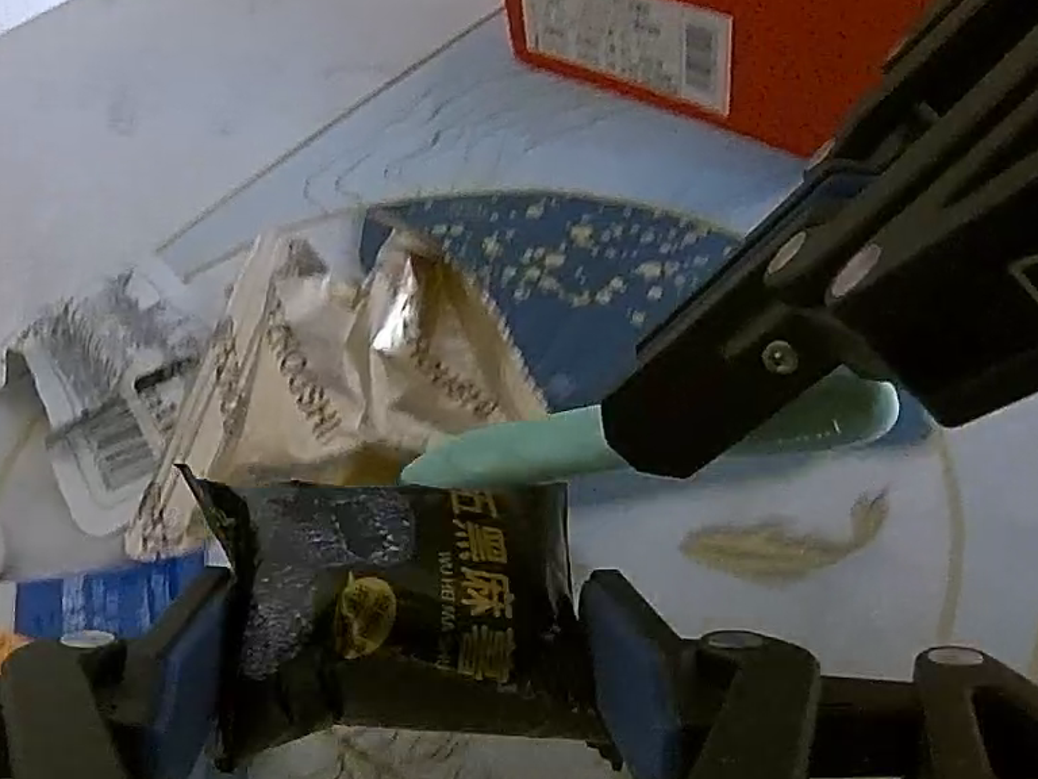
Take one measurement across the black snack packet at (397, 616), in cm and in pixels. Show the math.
Actual size ~ 3.7 cm
Edges: (389, 485), (404, 727)
Apparent size = sqrt((404 - 389)**2 + (727 - 485)**2) = 242 px
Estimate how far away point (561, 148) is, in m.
0.358
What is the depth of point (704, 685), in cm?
9.9
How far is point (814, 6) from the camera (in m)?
0.297
